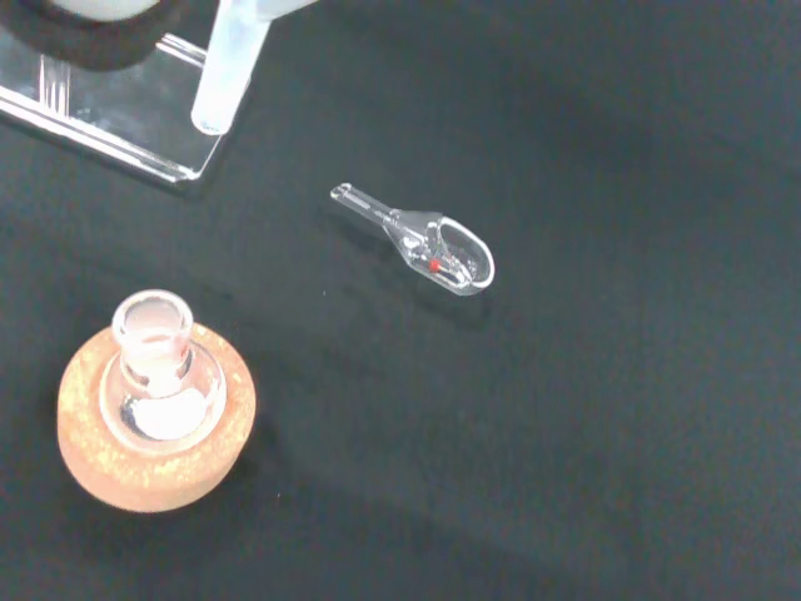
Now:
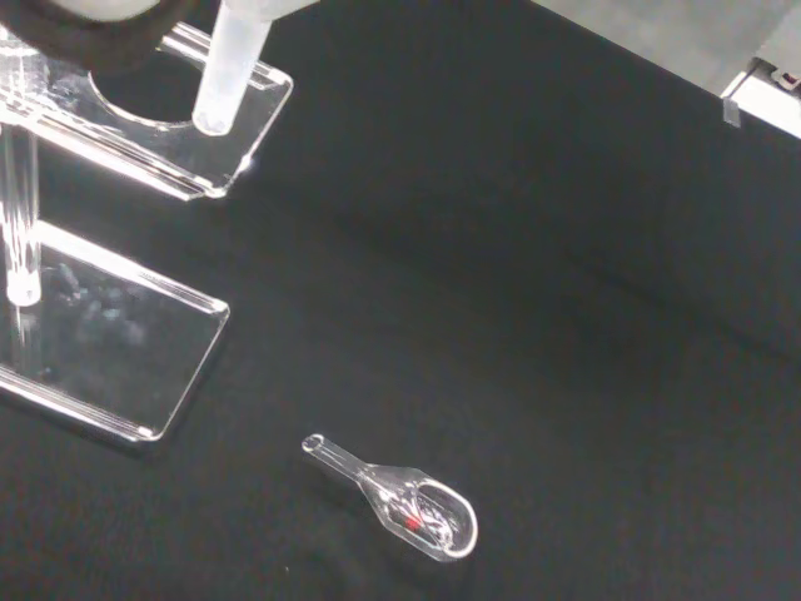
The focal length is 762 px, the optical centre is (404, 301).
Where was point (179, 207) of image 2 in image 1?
out of view
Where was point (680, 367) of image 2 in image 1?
[672, 160]
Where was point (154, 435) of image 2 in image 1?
[193, 173]
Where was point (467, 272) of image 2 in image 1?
[473, 65]
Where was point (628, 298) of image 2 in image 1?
[624, 99]
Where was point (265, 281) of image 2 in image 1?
[283, 56]
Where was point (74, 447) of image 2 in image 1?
[118, 180]
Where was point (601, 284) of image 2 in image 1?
[598, 85]
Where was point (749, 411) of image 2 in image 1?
[734, 200]
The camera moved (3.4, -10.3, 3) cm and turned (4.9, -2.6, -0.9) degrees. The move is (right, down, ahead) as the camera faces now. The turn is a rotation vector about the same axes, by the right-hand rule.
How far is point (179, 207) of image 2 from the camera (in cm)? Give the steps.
Same point in image 1: out of view, so can't triangulate
Estimated depth: about 49.1 cm
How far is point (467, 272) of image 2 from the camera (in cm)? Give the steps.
Same point in image 1: (473, 65)
Lens distortion: small
Without the rotation = (473, 65) rotated by (-4.9, 2.6, 0.9) degrees = (509, 135)
Parallax in y = 135 - 272 = -137 px
Pixels from centre = 135 - 301 = -166 px
Depth = (focal length * move down - pixels from centre * move ahead) / parallax = (762 * (-10.3) - (-166) * 3) / (-137) = (-7848.6 - (-498)) / (-137) = -7350.6 / (-137) = 53.7 cm
